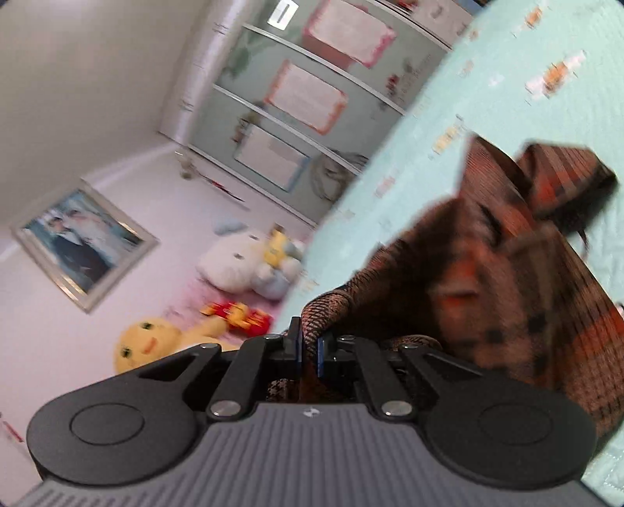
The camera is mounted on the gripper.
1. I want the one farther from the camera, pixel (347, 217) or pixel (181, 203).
Pixel (181, 203)
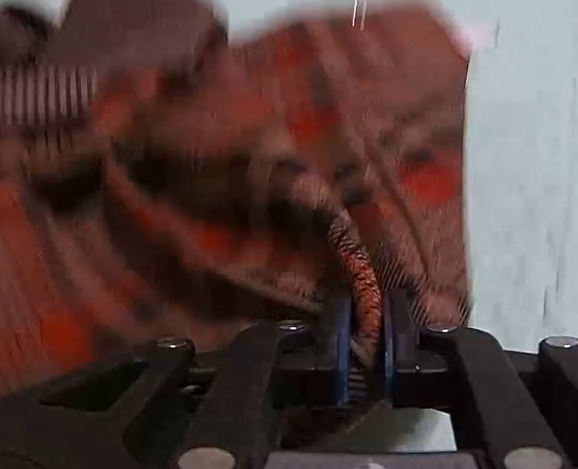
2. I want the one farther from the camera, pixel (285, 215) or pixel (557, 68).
Pixel (557, 68)
